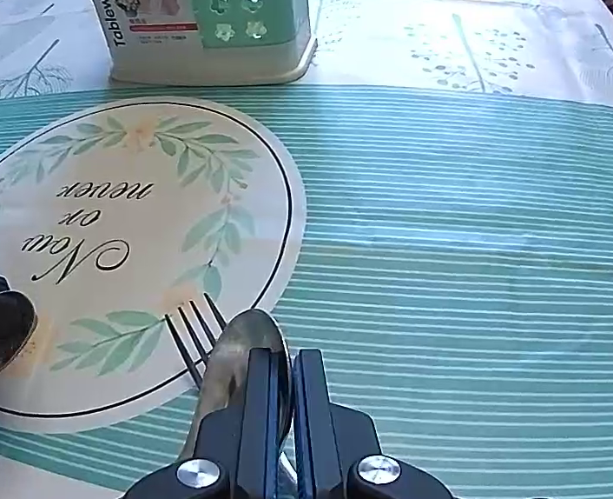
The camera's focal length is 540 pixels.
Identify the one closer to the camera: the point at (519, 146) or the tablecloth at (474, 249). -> The tablecloth at (474, 249).
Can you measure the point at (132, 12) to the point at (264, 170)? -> 14.7 cm.
